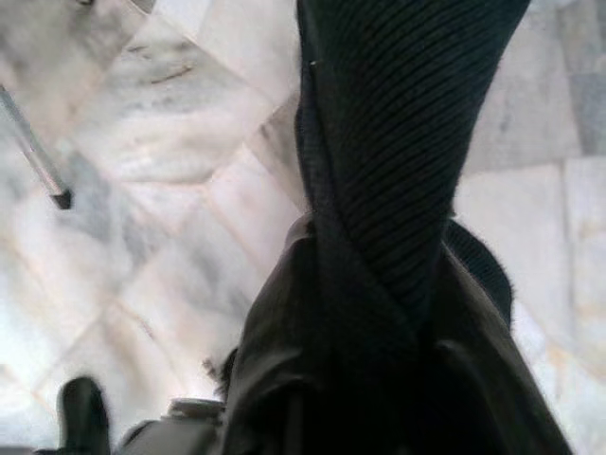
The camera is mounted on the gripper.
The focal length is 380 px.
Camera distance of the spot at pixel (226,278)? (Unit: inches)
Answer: About 25.9 inches.
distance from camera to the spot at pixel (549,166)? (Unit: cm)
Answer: About 67.5 centimetres.
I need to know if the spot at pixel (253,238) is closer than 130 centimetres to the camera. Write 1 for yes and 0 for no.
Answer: 1
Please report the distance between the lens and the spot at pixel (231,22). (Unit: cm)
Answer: About 75.7 centimetres.
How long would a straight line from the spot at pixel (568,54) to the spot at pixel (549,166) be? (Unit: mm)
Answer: About 225 millimetres.
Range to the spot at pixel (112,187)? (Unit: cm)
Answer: About 69.8 centimetres.
